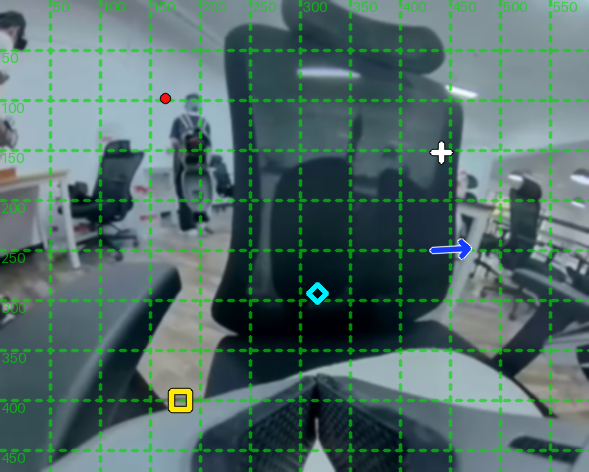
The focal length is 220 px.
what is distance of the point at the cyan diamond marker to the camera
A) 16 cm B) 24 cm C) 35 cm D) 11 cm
C
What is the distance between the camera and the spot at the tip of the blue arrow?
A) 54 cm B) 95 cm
B
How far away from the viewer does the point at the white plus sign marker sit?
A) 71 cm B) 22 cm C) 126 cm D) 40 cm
D
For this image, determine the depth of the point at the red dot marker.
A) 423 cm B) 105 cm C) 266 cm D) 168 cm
C
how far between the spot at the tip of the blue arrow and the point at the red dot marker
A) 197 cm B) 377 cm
B
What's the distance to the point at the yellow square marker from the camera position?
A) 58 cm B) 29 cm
A
